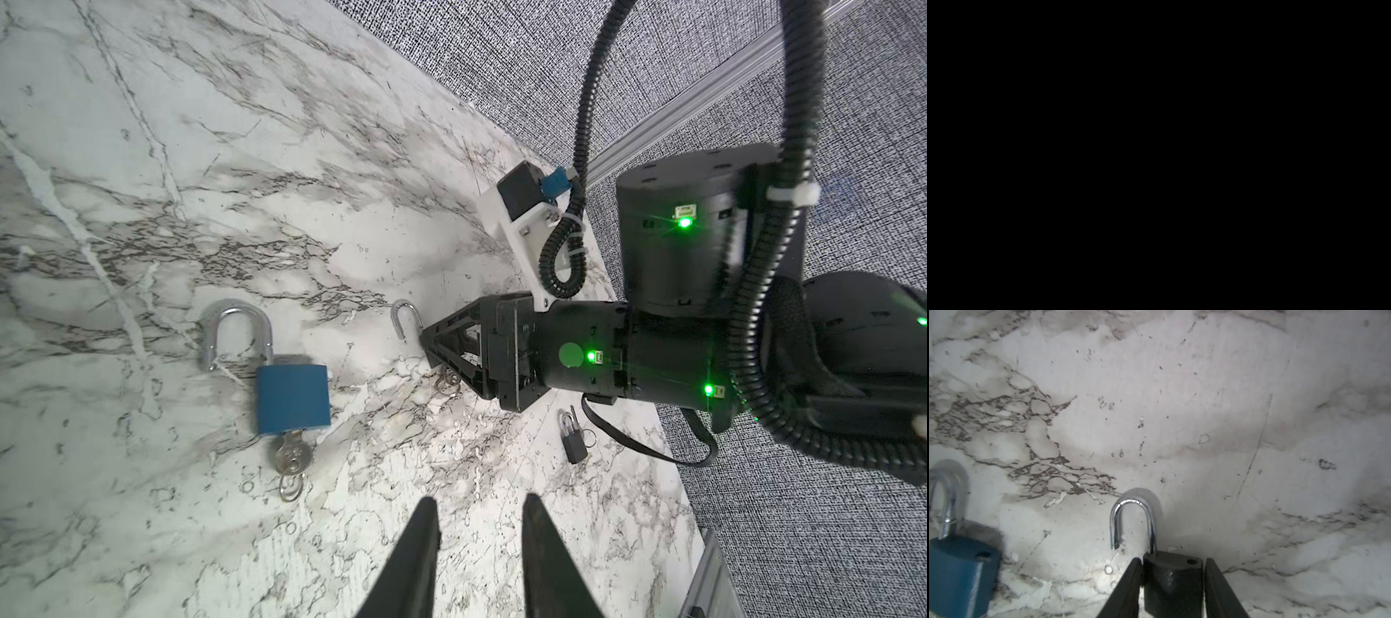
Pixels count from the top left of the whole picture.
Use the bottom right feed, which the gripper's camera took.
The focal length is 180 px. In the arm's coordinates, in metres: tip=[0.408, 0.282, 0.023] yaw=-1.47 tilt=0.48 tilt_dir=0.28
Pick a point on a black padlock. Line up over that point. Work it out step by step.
Black padlock: at (1173, 593)
Spot straight below the gripper: (1174, 569)
Offset right in the picture ≈ 0.000 m
Offset up in the picture ≈ -0.006 m
Picture right, in the arm's axes = (cos(yaw), sin(yaw)) = (cos(-1.47), sin(-1.47)) = (0.101, -0.995)
Picture up, in the arm's axes = (-sin(yaw), cos(yaw)) = (0.995, 0.101)
Move = offset right * picture right + offset up * picture up = 0.000 * (0.101, -0.995) + (-0.006) * (0.995, 0.101) = (-0.006, -0.001) m
Target = tip + move = (0.408, 0.282) + (-0.006, -0.001) = (0.402, 0.281) m
Length of the move = sqrt((-0.006)^2 + (-0.001)^2) = 0.006 m
Lined up to begin with (within 0.02 m)? 0.006 < 0.02, so yes
